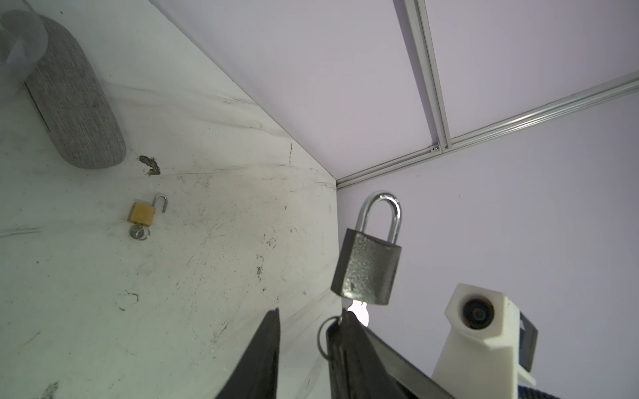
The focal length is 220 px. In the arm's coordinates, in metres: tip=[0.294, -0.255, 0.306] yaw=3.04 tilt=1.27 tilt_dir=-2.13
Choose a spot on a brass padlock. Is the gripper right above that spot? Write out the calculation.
Brass padlock: pixel (369, 255)
Where the gripper would land: (82, 342)
Offset right in the picture ≈ 0.009 m
Offset up in the picture ≈ 0.026 m
Picture right, in the arm's axes = (cos(yaw), sin(yaw)) = (cos(3.04), sin(3.04)) = (-0.995, 0.101)
Picture up, in the arm's axes = (-sin(yaw), cos(yaw)) = (-0.101, -0.995)
Move = offset right × picture right + offset up × picture up = 0.009 × (-0.995, 0.101) + 0.026 × (-0.101, -0.995) = (-0.012, -0.025) m
New position = tip + move = (0.294, -0.255) + (-0.012, -0.025) = (0.282, -0.280) m
Distance to move = √((-0.012)² + (-0.025)²) = 0.028 m
Lined up (within 0.02 m)? 0.028 ≥ 0.02, so no
